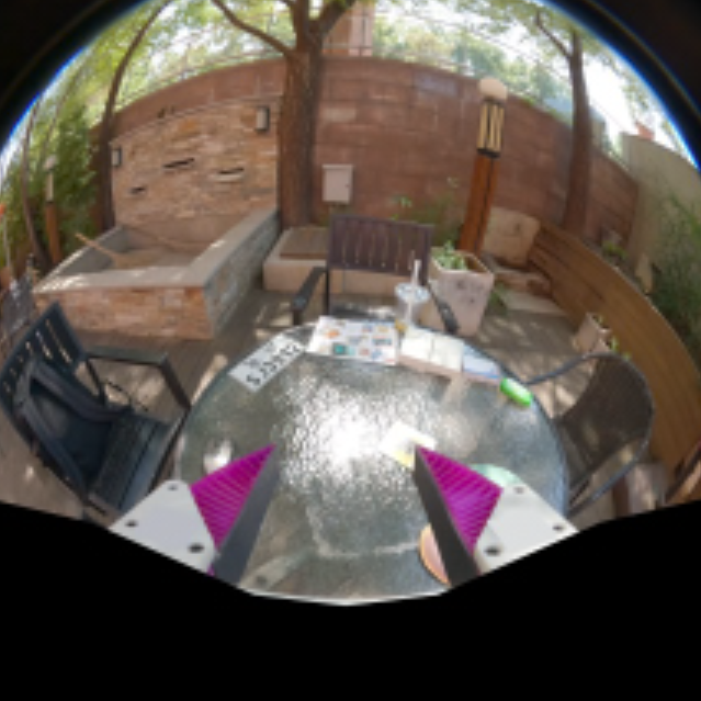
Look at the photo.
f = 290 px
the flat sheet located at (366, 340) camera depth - 2.4 ft
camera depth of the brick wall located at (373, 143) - 8.7 ft
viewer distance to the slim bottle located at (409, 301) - 2.3 ft
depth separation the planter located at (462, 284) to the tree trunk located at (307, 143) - 2.5 ft
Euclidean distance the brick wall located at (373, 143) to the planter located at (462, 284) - 7.0 ft
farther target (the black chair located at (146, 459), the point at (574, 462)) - the point at (574, 462)
